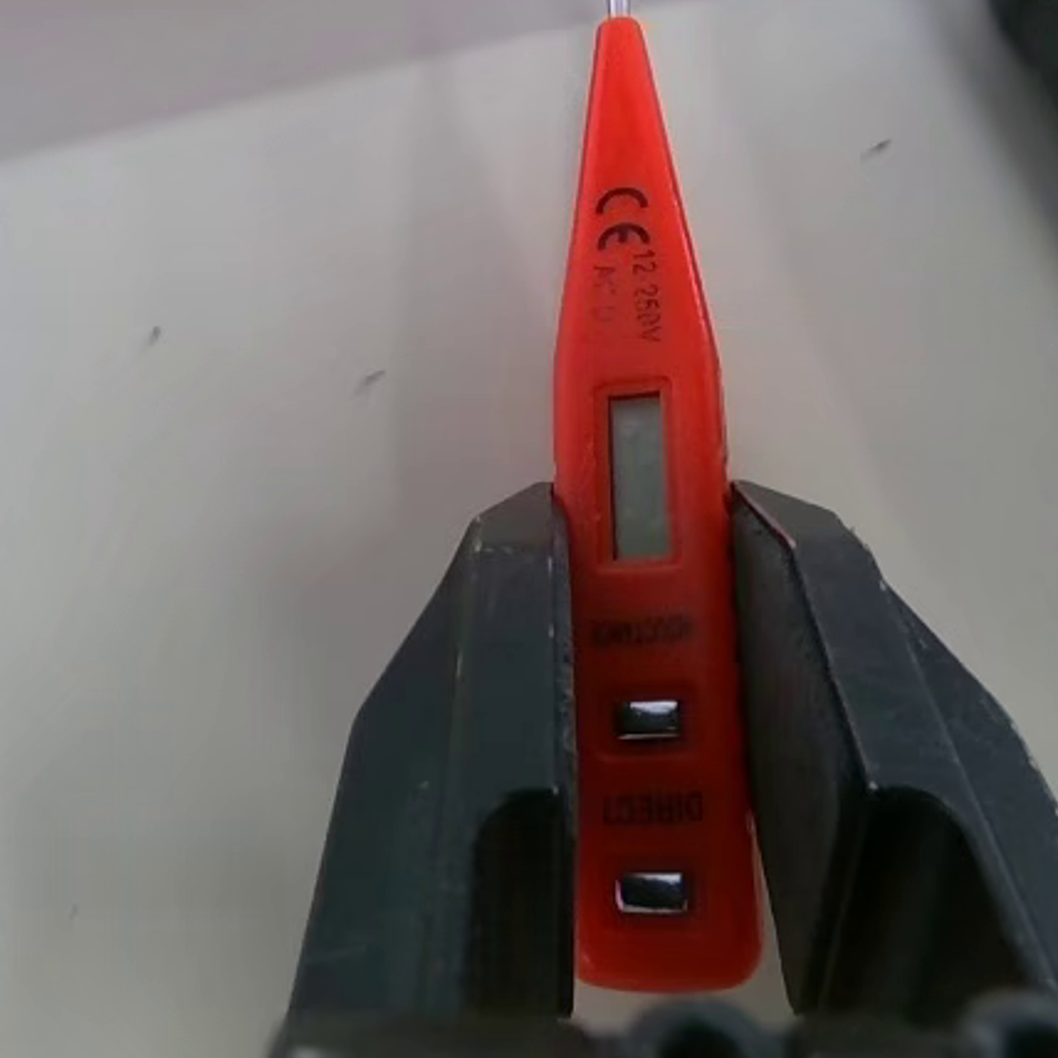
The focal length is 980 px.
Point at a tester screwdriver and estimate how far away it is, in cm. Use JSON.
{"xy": [646, 490], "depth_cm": 9.0}
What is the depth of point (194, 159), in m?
0.129
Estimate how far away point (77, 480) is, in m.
0.109
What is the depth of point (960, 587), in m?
0.100
